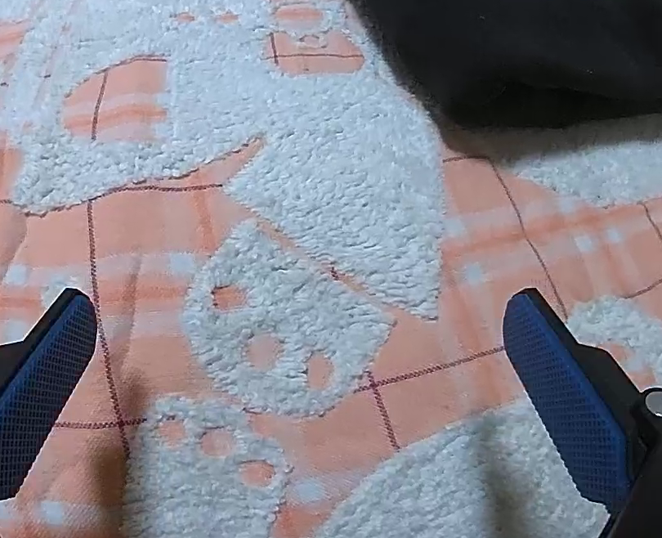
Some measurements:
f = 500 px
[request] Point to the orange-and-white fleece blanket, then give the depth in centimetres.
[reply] (135, 211), 16cm
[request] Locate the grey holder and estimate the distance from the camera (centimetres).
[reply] No grey holder in view, so I can't say.
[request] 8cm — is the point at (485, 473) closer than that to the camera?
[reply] No.
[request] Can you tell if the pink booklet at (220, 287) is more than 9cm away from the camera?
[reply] I don't see a pink booklet.
